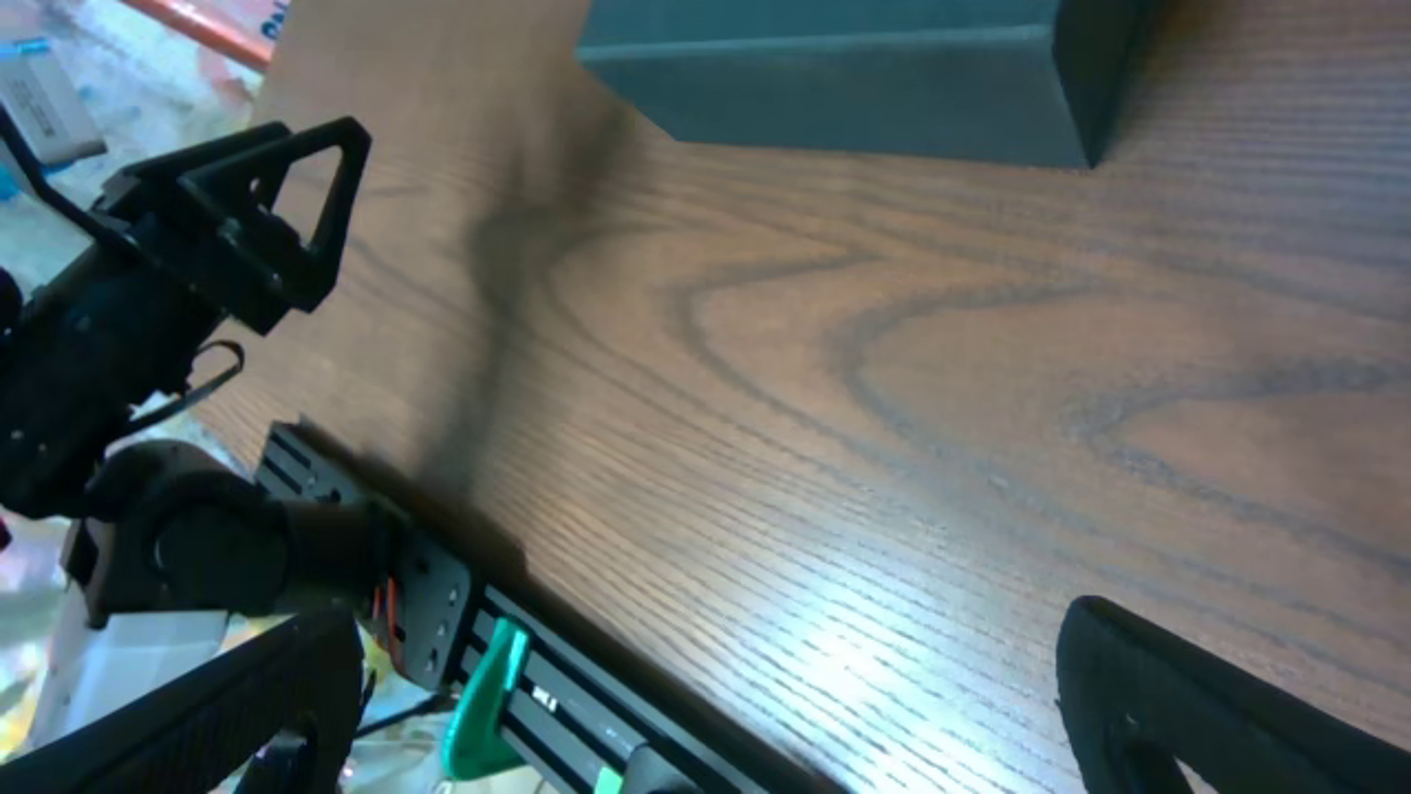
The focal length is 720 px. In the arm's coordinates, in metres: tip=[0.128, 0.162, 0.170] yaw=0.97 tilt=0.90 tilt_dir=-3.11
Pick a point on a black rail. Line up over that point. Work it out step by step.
Black rail: at (419, 596)
Where the gripper would land: (1029, 611)
Error right in the picture ≈ -0.304 m
Error up in the picture ≈ -0.001 m
Picture right, in the arm's axes = (cos(yaw), sin(yaw)) = (cos(0.97), sin(0.97)) = (0.565, 0.825)
Picture up, in the arm's axes = (-sin(yaw), cos(yaw)) = (-0.825, 0.565)
Move = error right × picture right + error up × picture up = -0.304 × (0.565, 0.825) + (-0.001) × (-0.825, 0.565) = (-0.171, -0.251) m
Goal = tip + move = (0.128, 0.162) + (-0.171, -0.251) = (-0.043, -0.089) m
Distance to move = √((-0.171)² + (-0.251)²) = 0.304 m
Lined up to begin with (within 0.02 m)? 0.304 ≥ 0.02, so no
